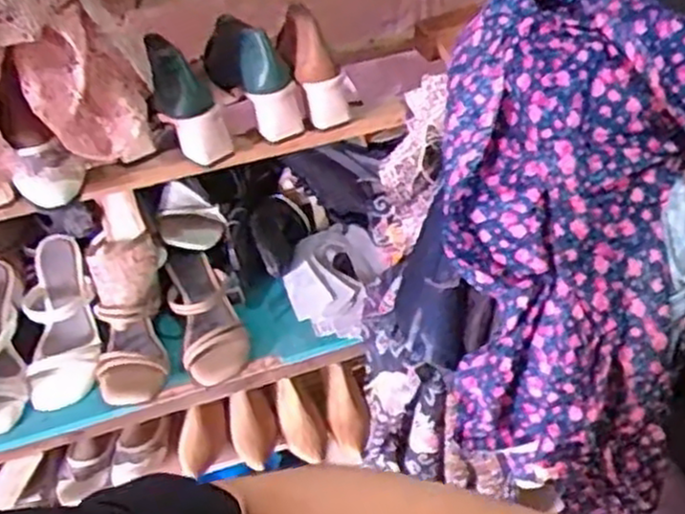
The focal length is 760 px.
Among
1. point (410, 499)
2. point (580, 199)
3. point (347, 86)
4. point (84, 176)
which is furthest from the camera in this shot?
point (347, 86)

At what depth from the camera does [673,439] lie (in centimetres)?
74.9

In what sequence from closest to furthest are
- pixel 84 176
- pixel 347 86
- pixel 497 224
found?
pixel 497 224 → pixel 84 176 → pixel 347 86

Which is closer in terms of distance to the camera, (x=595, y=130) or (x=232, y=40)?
(x=595, y=130)

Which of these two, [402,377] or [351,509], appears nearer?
[351,509]

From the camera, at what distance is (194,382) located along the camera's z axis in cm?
100.6

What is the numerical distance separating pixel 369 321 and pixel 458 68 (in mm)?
371

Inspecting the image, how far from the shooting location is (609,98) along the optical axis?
0.654 metres

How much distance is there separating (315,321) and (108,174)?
314mm

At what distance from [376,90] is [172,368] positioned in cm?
64.1

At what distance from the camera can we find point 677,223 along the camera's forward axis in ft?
2.093

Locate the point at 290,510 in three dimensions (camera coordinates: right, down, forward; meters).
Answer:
(-0.024, 0.115, 0.348)

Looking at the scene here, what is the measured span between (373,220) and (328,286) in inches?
4.61

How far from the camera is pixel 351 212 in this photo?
1092mm

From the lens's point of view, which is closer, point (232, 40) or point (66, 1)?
point (66, 1)

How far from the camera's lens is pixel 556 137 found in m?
0.652

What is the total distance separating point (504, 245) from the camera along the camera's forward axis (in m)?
0.709

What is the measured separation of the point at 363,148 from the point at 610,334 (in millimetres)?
501

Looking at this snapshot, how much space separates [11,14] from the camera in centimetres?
67.5

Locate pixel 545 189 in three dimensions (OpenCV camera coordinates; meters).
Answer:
(0.179, -0.060, 0.666)

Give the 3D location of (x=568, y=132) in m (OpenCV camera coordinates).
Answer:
(0.194, -0.107, 0.648)

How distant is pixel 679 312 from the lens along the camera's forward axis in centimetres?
64.1

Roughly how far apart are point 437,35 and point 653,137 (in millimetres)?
469
